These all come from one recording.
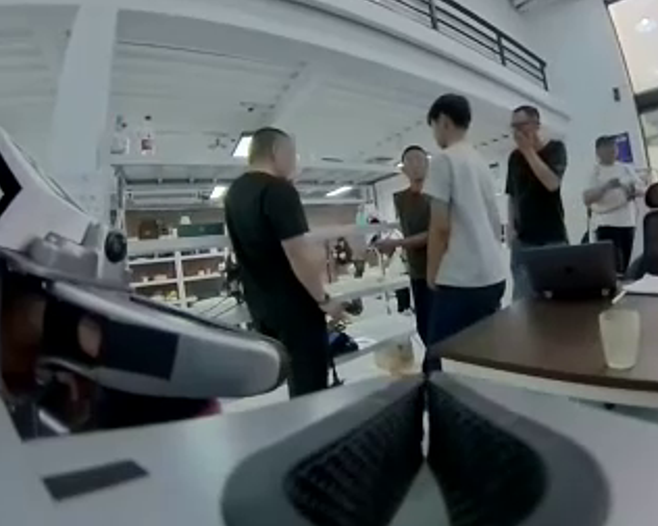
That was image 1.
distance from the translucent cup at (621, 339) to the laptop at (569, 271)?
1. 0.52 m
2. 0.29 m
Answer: 1
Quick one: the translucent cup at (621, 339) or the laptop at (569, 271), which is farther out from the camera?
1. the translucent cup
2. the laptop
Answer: 2
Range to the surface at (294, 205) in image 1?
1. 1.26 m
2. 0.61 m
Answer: 1
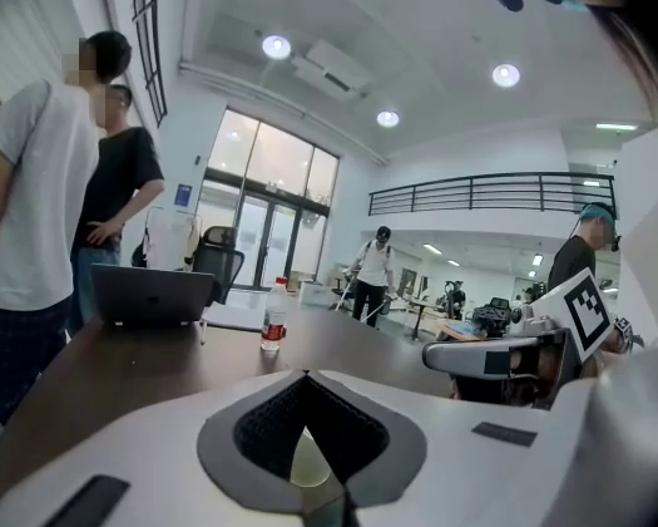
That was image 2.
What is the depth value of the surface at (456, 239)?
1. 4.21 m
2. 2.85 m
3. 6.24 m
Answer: 1
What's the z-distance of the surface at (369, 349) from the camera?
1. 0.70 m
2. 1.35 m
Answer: 1
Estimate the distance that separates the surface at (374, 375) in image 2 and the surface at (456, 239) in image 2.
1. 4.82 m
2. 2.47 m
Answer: 1
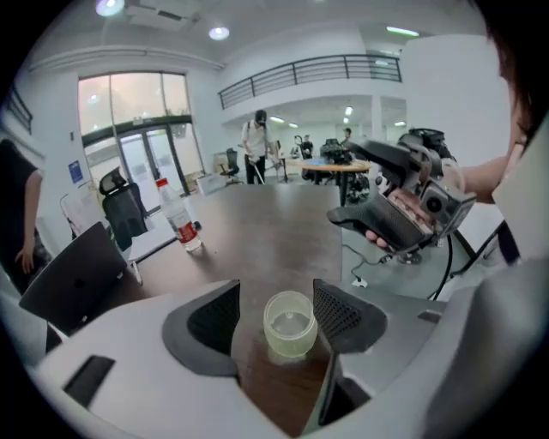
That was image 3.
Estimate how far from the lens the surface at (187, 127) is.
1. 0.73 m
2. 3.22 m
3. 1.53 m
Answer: 2
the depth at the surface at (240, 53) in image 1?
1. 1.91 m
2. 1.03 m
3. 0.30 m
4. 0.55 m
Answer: 1
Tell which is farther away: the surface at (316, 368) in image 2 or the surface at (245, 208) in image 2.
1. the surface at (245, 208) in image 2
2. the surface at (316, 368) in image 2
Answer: 1
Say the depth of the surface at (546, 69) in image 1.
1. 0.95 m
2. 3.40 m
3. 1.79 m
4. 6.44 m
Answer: 2
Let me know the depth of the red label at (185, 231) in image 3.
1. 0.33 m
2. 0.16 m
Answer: 1
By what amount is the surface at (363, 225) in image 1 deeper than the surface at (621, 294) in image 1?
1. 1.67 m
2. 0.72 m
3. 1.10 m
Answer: 1
